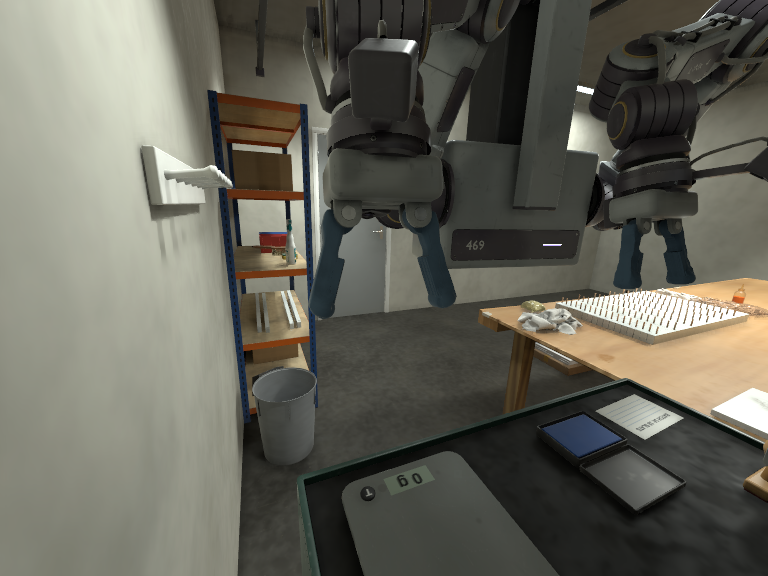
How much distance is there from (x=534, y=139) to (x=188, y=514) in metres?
0.885

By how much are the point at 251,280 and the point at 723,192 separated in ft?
18.654

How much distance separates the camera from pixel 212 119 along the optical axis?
1.422 metres

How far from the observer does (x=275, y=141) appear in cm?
244.6

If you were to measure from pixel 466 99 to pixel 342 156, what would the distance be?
13.607 feet

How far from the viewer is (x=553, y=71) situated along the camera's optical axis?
43.6 centimetres

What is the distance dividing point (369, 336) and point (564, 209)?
2.717 metres

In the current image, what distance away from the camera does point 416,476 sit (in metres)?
0.385

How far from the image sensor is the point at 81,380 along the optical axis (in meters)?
0.276

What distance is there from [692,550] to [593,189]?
1.703 feet

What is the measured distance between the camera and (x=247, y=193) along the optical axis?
1555mm

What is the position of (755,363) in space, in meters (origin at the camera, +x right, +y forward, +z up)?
(1.338, 1.095, -0.272)

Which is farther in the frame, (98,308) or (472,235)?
(472,235)

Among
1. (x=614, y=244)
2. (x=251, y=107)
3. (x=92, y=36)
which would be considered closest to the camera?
(x=92, y=36)

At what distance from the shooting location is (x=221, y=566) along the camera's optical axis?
83.2 cm

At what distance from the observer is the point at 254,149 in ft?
9.475

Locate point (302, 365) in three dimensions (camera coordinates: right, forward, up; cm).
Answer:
(-63.1, 235.4, -60.0)

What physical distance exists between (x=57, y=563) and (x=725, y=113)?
19.741 ft

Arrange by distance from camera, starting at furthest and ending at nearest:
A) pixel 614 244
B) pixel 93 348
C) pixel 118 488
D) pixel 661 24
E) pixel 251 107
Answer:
1. pixel 614 244
2. pixel 661 24
3. pixel 251 107
4. pixel 118 488
5. pixel 93 348

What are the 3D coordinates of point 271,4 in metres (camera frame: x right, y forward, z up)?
(-0.846, 2.287, 2.133)

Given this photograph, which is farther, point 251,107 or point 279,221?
point 279,221

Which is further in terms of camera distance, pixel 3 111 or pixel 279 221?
pixel 279 221

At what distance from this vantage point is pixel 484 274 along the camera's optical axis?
4.354 meters
